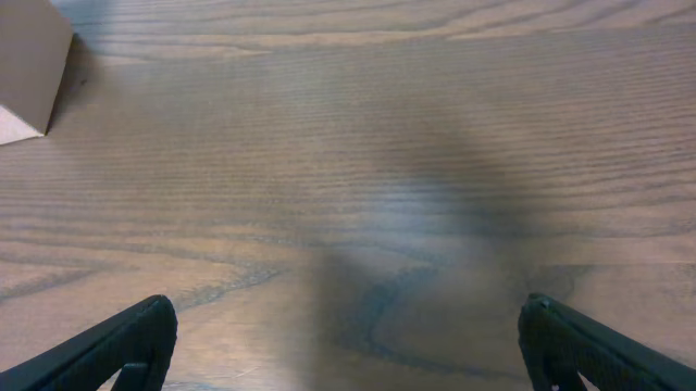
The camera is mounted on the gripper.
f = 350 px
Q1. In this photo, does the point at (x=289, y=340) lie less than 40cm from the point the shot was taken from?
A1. yes

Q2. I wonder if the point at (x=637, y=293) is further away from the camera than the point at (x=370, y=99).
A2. no

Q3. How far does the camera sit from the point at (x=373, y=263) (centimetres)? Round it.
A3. 19cm

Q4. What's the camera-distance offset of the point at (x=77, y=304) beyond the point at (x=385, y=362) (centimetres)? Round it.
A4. 3cm

